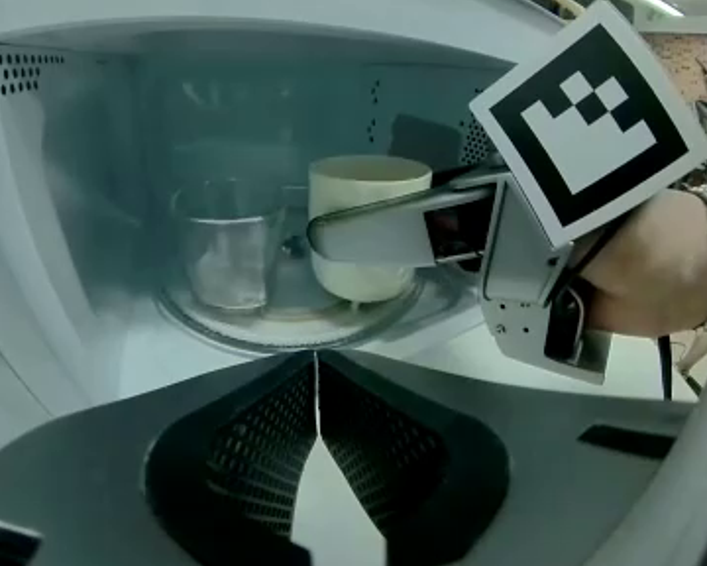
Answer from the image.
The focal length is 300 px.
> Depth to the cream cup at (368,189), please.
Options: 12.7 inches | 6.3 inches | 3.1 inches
6.3 inches
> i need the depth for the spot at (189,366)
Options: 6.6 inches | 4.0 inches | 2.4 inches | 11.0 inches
6.6 inches
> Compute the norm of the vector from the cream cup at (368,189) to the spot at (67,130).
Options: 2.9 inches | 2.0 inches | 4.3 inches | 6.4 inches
6.4 inches
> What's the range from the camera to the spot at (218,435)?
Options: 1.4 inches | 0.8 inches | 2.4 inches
2.4 inches
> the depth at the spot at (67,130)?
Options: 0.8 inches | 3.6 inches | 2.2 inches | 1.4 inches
3.6 inches
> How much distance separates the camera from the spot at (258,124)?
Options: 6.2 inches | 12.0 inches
12.0 inches
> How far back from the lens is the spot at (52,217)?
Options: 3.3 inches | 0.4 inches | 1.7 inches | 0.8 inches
3.3 inches
